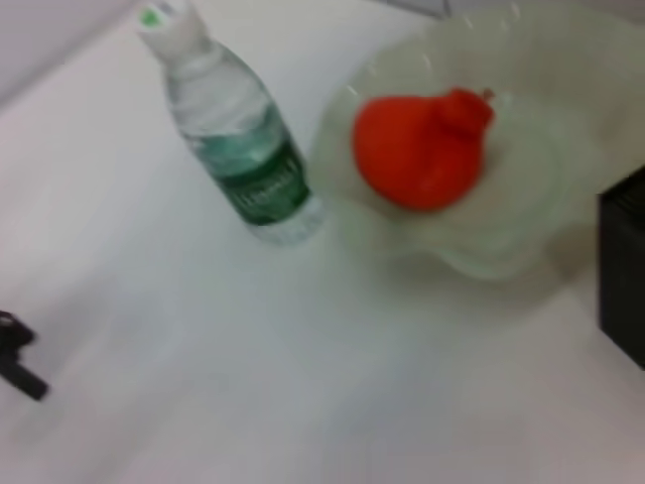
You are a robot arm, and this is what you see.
Distance, the point at (545, 342) to the point at (245, 52)?
A: 265 mm
B: 421 mm
B
What's the distance to the point at (545, 342) from the camera position?
A: 326 mm
B: 655 mm
A
what depth is the point at (229, 391) at
A: 192 mm
B: 728 mm
C: 374 mm
C
Could you check if the point at (328, 165) is closer to the camera than 900 mm?
A: No
B: Yes
B
Which has the larger depth value, the point at (212, 203) or the point at (603, 222)?
A: the point at (603, 222)
B: the point at (212, 203)
B
So how far away from us is the point at (245, 52) in this picture?
A: 106 mm
B: 608 mm
C: 190 mm
D: 340 mm
B
Along the viewing direction, how far away is the point at (516, 114)?
A: 157 mm
B: 258 mm
C: 425 mm
D: 699 mm
C
Estimate the real-world distance between the point at (229, 391) and the point at (212, 203).
A: 84 mm
B: 169 mm
B
